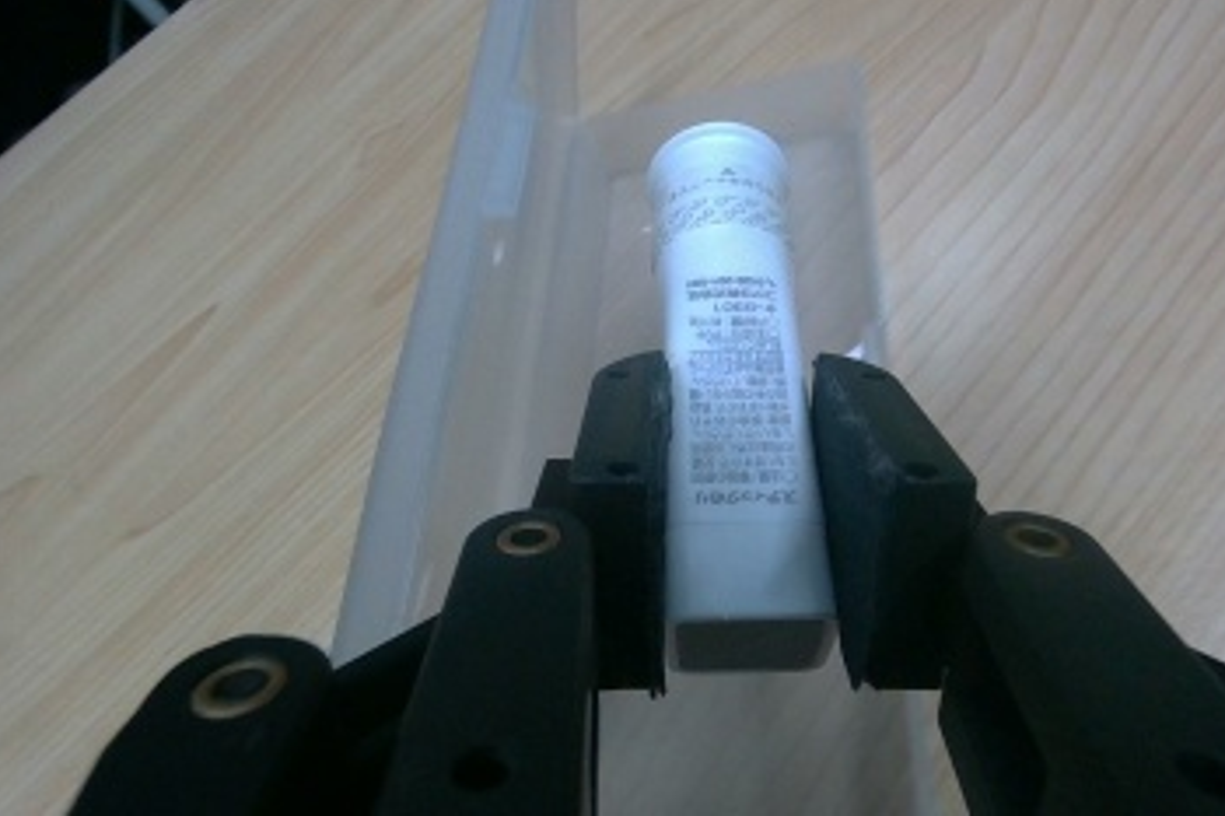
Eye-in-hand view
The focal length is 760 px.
The physical width of the white tube located at (x=733, y=379) comes out to 1.7 cm.
Between the white tube located at (x=733, y=379) and the wooden table located at (x=1153, y=201), the distance is 11.9 cm.
